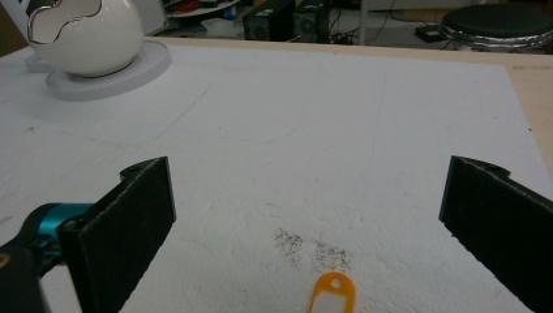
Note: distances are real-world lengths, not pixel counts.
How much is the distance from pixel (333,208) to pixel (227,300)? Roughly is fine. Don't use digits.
Ninety millimetres
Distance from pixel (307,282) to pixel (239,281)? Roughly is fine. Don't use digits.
Forty millimetres
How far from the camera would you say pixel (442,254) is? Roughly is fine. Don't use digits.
One hundred sixty-seven millimetres
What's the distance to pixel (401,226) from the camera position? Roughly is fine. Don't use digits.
One hundred eighty-three millimetres
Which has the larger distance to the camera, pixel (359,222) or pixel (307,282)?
Pixel (359,222)
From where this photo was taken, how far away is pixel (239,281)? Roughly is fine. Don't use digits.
One hundred sixty-seven millimetres
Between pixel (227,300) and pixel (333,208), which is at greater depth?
Pixel (333,208)
